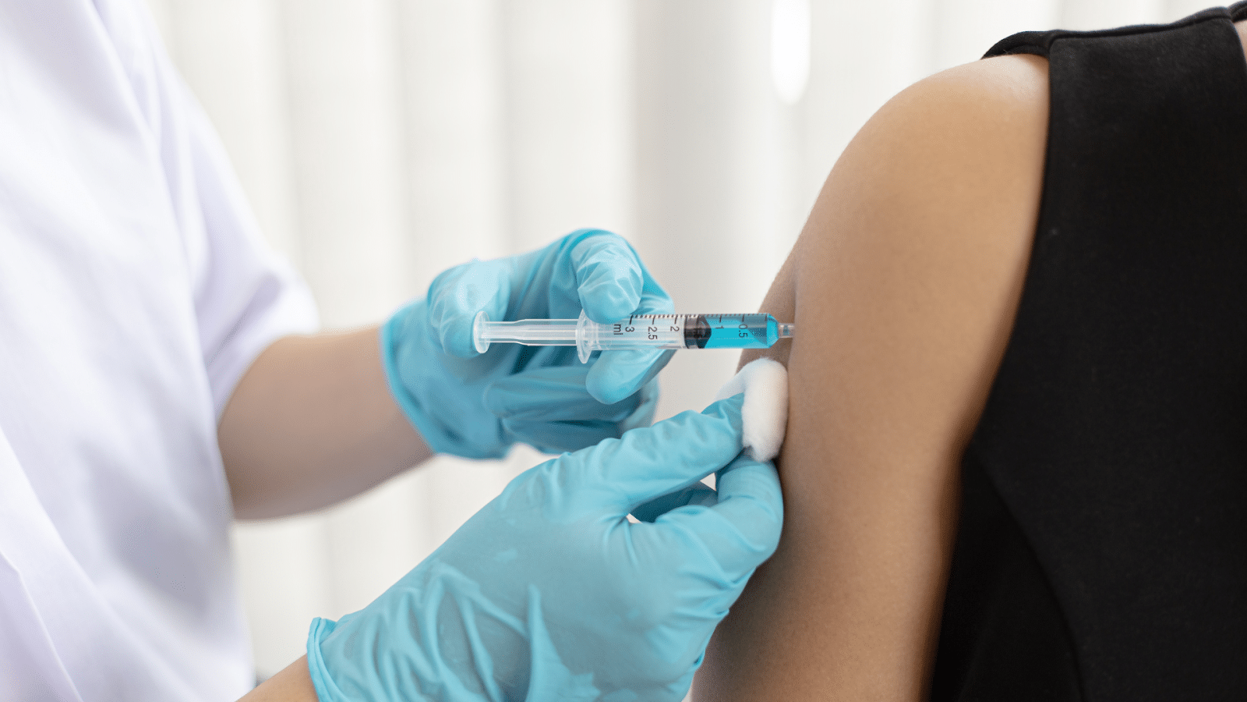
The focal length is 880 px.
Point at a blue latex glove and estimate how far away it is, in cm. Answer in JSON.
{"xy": [527, 373], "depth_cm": 33.8}
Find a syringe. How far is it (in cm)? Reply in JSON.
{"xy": [636, 332], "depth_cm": 30.0}
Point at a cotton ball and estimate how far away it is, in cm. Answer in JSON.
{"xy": [761, 405], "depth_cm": 26.1}
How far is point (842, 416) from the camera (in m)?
0.241
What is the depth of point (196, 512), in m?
0.349
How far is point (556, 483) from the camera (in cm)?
27.1
